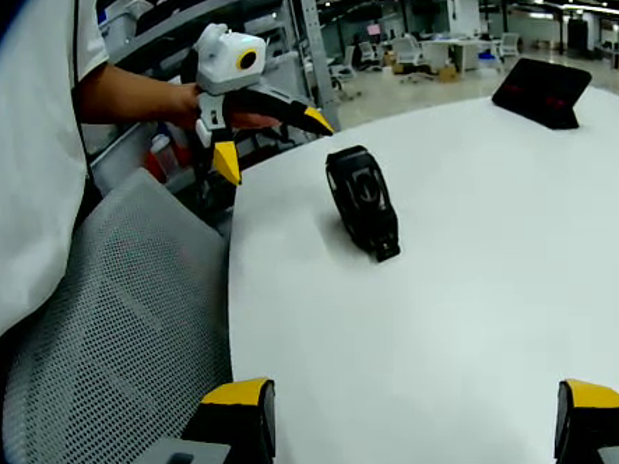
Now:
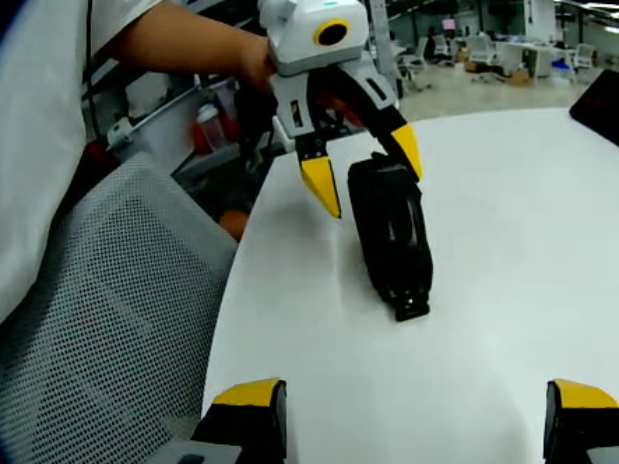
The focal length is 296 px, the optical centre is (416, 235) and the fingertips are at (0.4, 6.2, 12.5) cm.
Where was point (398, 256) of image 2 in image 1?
[372, 214]
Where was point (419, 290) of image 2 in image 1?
[390, 236]
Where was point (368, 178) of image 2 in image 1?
[340, 163]
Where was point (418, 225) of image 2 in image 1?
[383, 190]
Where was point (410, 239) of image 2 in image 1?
[379, 200]
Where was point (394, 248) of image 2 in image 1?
[370, 208]
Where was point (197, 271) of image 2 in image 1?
[199, 269]
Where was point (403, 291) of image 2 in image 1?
[378, 239]
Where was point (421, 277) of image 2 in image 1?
[389, 226]
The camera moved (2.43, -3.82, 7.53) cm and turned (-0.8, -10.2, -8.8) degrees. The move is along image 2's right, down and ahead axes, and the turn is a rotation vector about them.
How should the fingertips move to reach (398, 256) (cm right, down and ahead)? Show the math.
In image 1: (372, 214)
Lens distortion: small
Without the rotation = (372, 214) rotated by (0.8, 10.2, 8.8) degrees = (429, 208)
Parallax in y = 208 - 256 = -48 px
Pixels from centre = 208 - 235 = -27 px
Depth = (focal length * move down - pixels from centre * move ahead) / parallax = (296 * (-3.82) - (-27) * 7.53) / (-48) = (-1130.72 - (-203.31)) / (-48) = -927.41 / (-48) = 19.3 cm
Right of the camera = (x - centre x) * depth / focal length = (398 - 416) * 19.3 / 296 = -1.2 cm
Down from the camera = (y - centre y) * depth / focal length = (256 - 235) * 19.3 / 296 = 1.4 cm
From the fingertips = (right, down, depth) - fingertips = (-1.2, 1.4, 19.3) - (0.4, 6.2, 12.5) = (-1.6, -4.8, 6.8) cm
Between the fingers? no
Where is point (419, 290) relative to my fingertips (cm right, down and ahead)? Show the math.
In image 1: (390, 236)
Lens distortion: small
Without the rotation = (390, 236) rotated by (0.8, 10.2, 8.8) degrees = (443, 232)
Parallax in y = 232 - 290 = -58 px
Pixels from centre = 232 - 235 = -3 px
Depth = (focal length * move down - pixels from centre * move ahead) / parallax = (296 * (-3.82) - (-3) * 7.53) / (-58) = (-1130.72 - (-22.59)) / (-58) = -1108.13 / (-58) = 19.1 cm
Right of the camera = (x - centre x) * depth / focal length = (419 - 416) * 19.1 / 296 = 0.2 cm
Down from the camera = (y - centre y) * depth / focal length = (290 - 235) * 19.1 / 296 = 3.5 cm
From the fingertips = (right, down, depth) - fingertips = (0.2, 3.5, 19.1) - (0.4, 6.2, 12.5) = (-0.2, -2.7, 6.6) cm
Between the fingers? no
